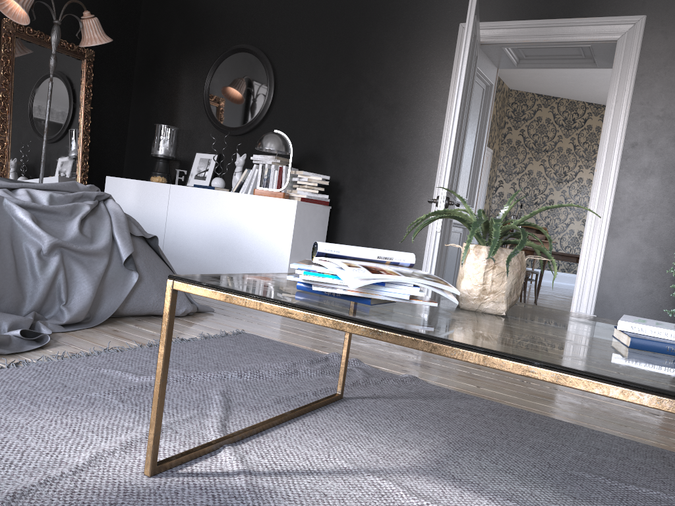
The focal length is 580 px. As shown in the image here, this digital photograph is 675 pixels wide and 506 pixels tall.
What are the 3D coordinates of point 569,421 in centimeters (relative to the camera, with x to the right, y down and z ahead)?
(107, 73, 270)

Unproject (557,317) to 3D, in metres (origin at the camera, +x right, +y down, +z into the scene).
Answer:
(0.69, 0.17, 1.84)

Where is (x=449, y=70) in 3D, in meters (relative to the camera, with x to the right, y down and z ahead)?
(0.95, -1.64, 4.92)

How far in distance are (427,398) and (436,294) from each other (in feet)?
2.90

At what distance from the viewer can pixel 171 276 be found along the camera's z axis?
5.11 feet

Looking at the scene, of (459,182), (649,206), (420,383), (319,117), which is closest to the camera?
(420,383)

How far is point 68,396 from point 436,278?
1408mm

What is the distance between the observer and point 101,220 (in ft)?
11.5

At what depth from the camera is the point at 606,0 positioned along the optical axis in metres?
4.33

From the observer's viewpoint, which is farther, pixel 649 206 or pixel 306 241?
pixel 306 241

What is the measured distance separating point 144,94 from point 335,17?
100 inches

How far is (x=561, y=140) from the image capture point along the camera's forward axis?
39.9 feet

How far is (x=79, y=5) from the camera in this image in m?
6.07

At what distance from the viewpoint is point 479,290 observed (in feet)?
5.50

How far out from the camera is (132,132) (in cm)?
680

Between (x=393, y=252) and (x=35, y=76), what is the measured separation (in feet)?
17.7

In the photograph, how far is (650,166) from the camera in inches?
165

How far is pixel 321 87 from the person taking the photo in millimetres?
5543

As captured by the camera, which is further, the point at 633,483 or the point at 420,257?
the point at 420,257

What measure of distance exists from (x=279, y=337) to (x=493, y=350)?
8.49 feet

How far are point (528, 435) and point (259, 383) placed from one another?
116 centimetres

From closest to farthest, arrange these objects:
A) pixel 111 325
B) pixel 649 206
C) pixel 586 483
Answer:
pixel 586 483
pixel 111 325
pixel 649 206

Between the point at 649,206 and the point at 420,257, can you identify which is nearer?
the point at 649,206
